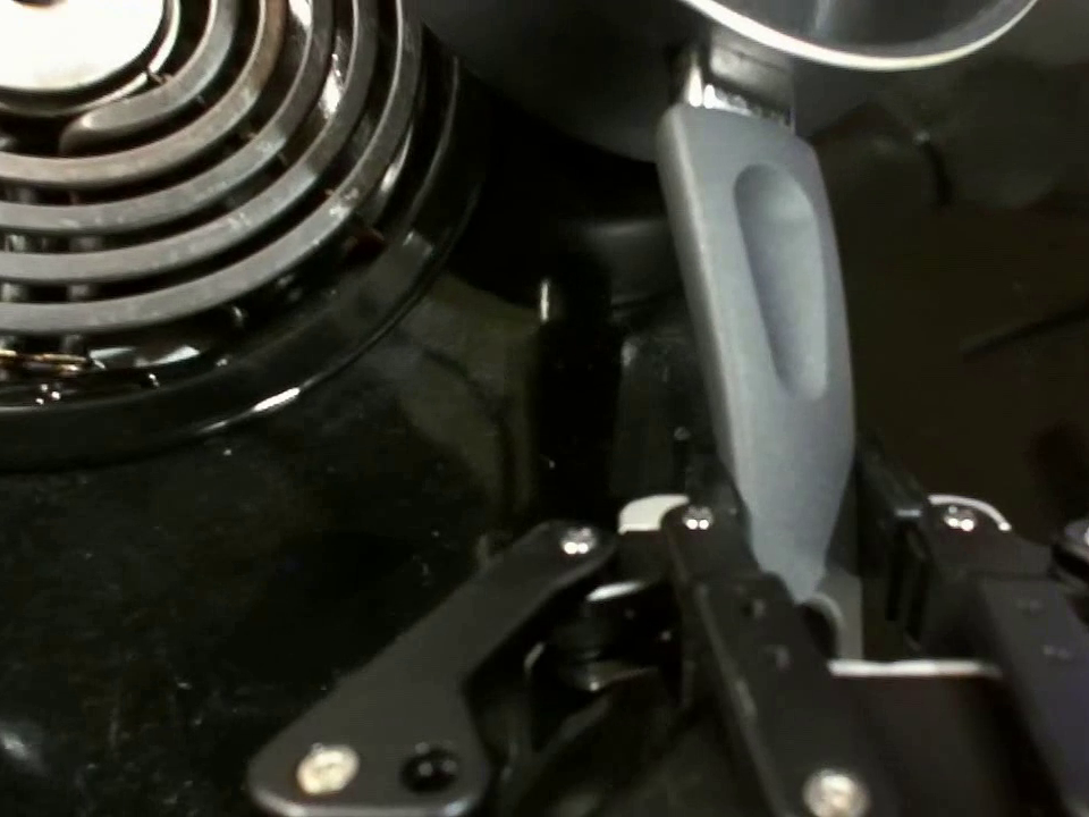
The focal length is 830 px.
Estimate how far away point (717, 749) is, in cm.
8.4
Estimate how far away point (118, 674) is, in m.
0.20
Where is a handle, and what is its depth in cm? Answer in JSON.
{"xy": [744, 185], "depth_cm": 16.1}
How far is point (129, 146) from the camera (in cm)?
20.8
